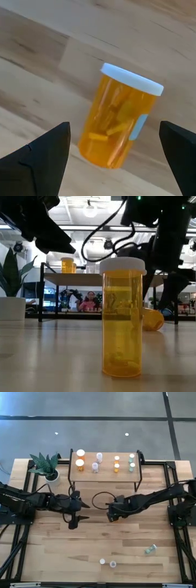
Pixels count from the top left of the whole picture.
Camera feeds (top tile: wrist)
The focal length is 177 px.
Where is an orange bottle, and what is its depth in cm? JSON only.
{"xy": [121, 122], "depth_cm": 12.1}
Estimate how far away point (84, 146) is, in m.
0.13
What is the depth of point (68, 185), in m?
0.17
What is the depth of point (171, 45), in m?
0.14
